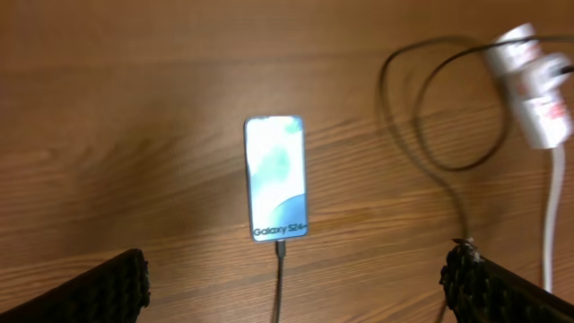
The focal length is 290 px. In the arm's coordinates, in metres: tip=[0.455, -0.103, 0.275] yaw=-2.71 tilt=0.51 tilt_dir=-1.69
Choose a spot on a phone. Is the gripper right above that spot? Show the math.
Phone: pixel (273, 133)
Spot straight below the gripper: (224, 181)
Error right in the picture ~ 0.062 m
Error up in the picture ~ 0.062 m
Picture right, in the arm's axes = (cos(yaw), sin(yaw)) = (cos(-2.71), sin(-2.71)) = (-0.908, -0.418)
Picture up, in the arm's axes = (-sin(yaw), cos(yaw)) = (0.418, -0.908)
Move = error right * picture right + error up * picture up = 0.062 * (-0.908, -0.418) + 0.062 * (0.418, -0.908) = (-0.030, -0.082) m
New position = tip + move = (0.455, -0.103) + (-0.030, -0.082) = (0.425, -0.185) m
Length of the move = sqrt((-0.030)**2 + (-0.082)**2) = 0.087 m
Lined up (within 0.02 m)? 0.087 >= 0.02, so no
